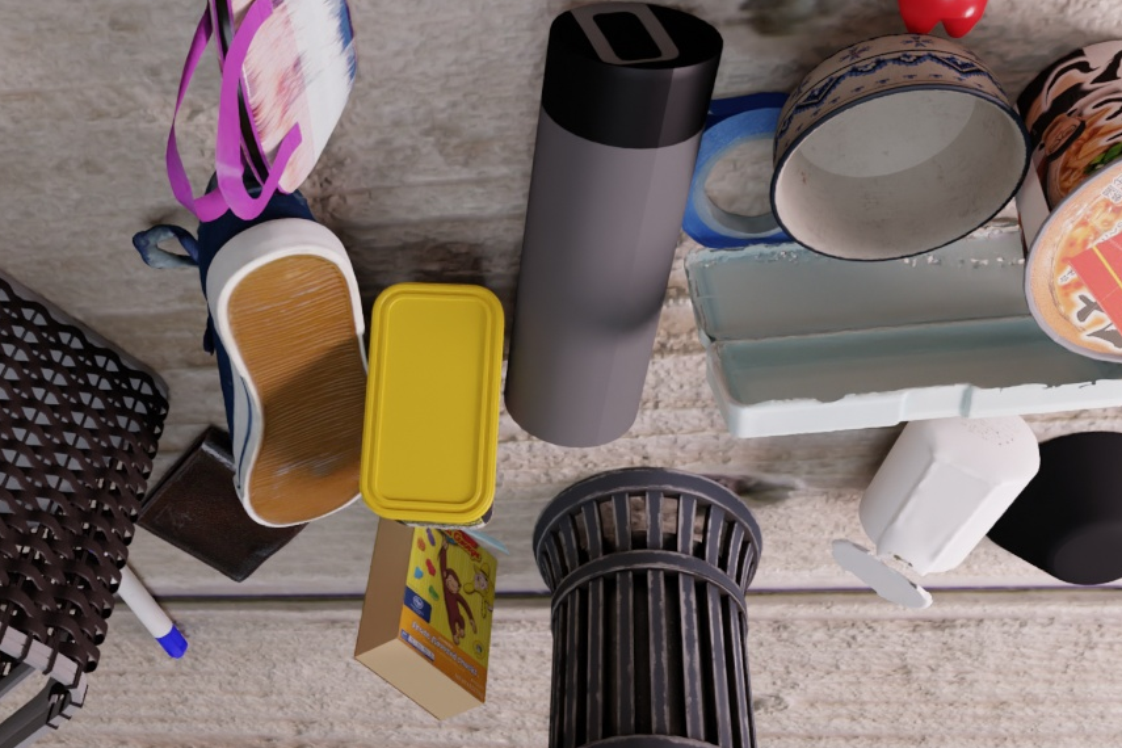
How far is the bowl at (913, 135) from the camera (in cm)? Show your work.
Edges: (773, 148), (1027, 148)
Actual size ≈ 12.2 cm
Size in the image = 1027 − 773 = 254 px
Focal length ≈ 1200 px
Distance from the camera = focal length × actual size / size in the image = 1200 × 12.2 / 254 = 57.6 cm
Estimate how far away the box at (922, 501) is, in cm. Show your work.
Edges: (1020, 417), (876, 592)
Actual size ≈ 14.4 cm
Size in the image = √((1020 − 876)² + (592 − 417)²) = 227 px
Distance from the camera = focal length × actual size / size in the image = 1200 × 14.4 / 227 = 76.1 cm
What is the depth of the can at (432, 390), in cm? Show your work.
Edges: (440, 283), (424, 525)
Actual size ≈ 14.1 cm
Size in the image = √((440 − 424)² + (525 − 283)²) = 243 px
Distance from the camera = focal length × actual size / size in the image = 1200 × 14.1 / 243 = 69.6 cm
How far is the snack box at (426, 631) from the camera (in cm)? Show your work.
Edges: (462, 530), (433, 716)
Actual size ≈ 13.3 cm
Size in the image = √((462 − 433)² + (716 − 530)²) = 188 px
Distance from the camera = focal length × actual size / size in the image = 1200 × 13.3 / 188 = 84.9 cm
